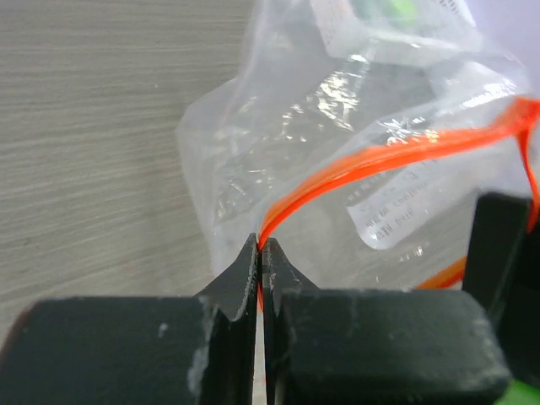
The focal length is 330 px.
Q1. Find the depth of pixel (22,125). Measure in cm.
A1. Around 34.0 cm

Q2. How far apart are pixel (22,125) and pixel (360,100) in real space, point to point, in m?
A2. Around 0.462 m

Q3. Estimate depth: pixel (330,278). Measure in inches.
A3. Around 17.7 in

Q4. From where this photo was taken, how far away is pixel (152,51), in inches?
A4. Around 17.0 in

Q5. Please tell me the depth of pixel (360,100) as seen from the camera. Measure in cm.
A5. Around 54.3 cm

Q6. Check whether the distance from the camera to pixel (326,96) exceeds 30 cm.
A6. Yes

